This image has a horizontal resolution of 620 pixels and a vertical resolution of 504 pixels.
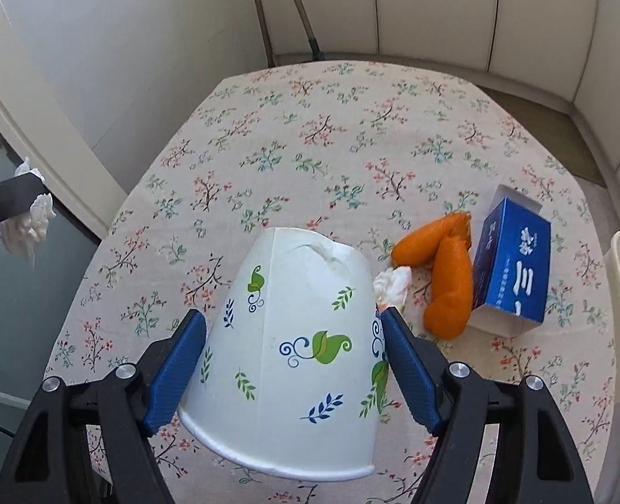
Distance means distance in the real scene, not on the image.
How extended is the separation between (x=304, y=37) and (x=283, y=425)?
1103mm

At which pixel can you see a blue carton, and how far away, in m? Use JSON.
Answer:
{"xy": [516, 273], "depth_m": 0.176}

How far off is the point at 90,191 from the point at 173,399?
34.9 cm

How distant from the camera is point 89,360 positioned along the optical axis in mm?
222

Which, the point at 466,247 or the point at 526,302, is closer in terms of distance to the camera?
the point at 526,302

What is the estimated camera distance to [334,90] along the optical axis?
0.367 meters

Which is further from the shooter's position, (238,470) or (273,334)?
(238,470)

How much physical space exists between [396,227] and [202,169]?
244mm

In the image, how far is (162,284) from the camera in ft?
0.848

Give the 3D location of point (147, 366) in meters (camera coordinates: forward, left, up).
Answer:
(0.071, 0.048, -0.035)

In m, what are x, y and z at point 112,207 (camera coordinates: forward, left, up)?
(0.332, 0.280, 0.062)

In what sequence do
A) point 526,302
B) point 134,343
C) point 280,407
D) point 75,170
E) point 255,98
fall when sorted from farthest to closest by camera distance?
point 255,98, point 75,170, point 134,343, point 526,302, point 280,407

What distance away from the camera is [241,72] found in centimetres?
73.6

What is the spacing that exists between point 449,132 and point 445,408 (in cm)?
34.3

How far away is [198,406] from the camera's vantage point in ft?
0.260

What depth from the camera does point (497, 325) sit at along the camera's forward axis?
18.3 centimetres

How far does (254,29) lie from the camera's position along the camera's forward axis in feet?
2.366

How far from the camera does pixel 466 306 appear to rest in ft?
0.591
